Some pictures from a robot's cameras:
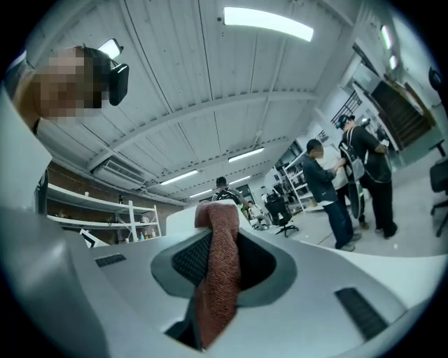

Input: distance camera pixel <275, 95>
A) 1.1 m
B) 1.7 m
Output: B
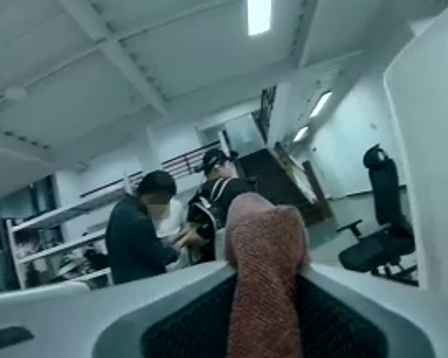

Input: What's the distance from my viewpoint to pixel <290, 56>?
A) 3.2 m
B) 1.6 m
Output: A
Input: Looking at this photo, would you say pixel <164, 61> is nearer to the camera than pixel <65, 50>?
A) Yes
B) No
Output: B
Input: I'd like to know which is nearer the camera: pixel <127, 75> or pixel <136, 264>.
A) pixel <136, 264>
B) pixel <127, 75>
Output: A
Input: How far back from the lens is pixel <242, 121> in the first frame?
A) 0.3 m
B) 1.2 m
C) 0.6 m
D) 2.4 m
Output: D
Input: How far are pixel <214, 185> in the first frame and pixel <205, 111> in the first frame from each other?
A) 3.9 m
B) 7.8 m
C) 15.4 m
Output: A
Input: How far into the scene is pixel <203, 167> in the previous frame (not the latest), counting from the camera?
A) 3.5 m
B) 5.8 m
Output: A
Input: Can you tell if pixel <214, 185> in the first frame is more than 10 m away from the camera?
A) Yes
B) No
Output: B
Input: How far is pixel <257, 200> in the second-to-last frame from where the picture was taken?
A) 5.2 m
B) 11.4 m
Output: A
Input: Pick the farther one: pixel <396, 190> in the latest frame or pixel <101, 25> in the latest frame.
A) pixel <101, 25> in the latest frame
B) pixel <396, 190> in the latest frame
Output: A
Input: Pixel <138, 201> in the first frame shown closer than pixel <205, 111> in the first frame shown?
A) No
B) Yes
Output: A
